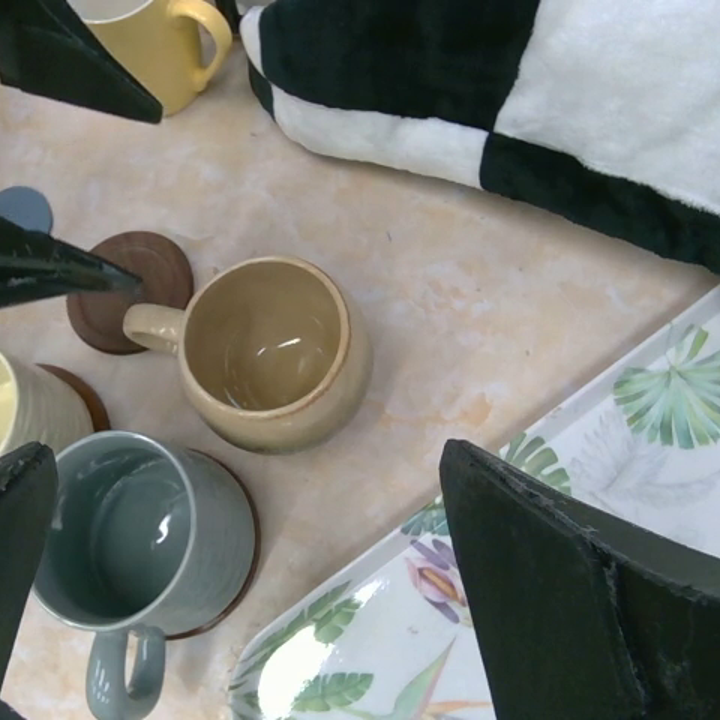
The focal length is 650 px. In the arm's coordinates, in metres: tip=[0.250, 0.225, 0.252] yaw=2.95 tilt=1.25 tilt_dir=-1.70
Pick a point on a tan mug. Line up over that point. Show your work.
Tan mug: at (266, 338)
Going straight down, the gripper lands at: (332, 554)
Offset right in the image ≈ -0.032 m
Offset up in the image ≈ 0.121 m
Image right, in the arm's axes = (cos(yaw), sin(yaw)) = (cos(2.95), sin(2.95)) = (-0.982, 0.190)
Image up, in the arm's axes = (-sin(yaw), cos(yaw)) = (-0.190, -0.982)
Move = offset right · image right + offset up · image up = -0.032 · (-0.982, 0.190) + 0.121 · (-0.190, -0.982) = (0.008, -0.125) m
Target = tip + move = (0.250, 0.225) + (0.008, -0.125) = (0.258, 0.100) m
Length of the move = √(0.008² + (-0.125)²) = 0.125 m
Already lined up (within 0.02 m)? 0.125 ≥ 0.02, so no
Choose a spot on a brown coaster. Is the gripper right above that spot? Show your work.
Brown coaster: at (138, 251)
Going straight down, the gripper lands at: (332, 554)
Offset right in the image ≈ -0.123 m
Offset up in the image ≈ 0.202 m
Image right, in the arm's axes = (cos(yaw), sin(yaw)) = (cos(2.95), sin(2.95)) = (-0.982, 0.190)
Image up, in the arm's axes = (-sin(yaw), cos(yaw)) = (-0.190, -0.982)
Move = offset right · image right + offset up · image up = -0.123 · (-0.982, 0.190) + 0.202 · (-0.190, -0.982) = (0.082, -0.222) m
Target = tip + move = (0.250, 0.225) + (0.082, -0.222) = (0.332, 0.003) m
Length of the move = √(0.082² + (-0.222)²) = 0.237 m
Lined up (within 0.02 m)? 0.237 ≥ 0.02, so no
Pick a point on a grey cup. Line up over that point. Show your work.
Grey cup: at (150, 536)
Going straight down, the gripper lands at: (332, 554)
Offset right in the image ≈ -0.104 m
Offset up in the image ≈ 0.012 m
Image right, in the arm's axes = (cos(yaw), sin(yaw)) = (cos(2.95), sin(2.95)) = (-0.982, 0.190)
Image up, in the arm's axes = (-sin(yaw), cos(yaw)) = (-0.190, -0.982)
Move = offset right · image right + offset up · image up = -0.104 · (-0.982, 0.190) + 0.012 · (-0.190, -0.982) = (0.100, -0.032) m
Target = tip + move = (0.250, 0.225) + (0.100, -0.032) = (0.350, 0.193) m
Length of the move = √(0.100² + (-0.032)²) = 0.105 m
Already lined up (within 0.02 m)? 0.105 ≥ 0.02, so no
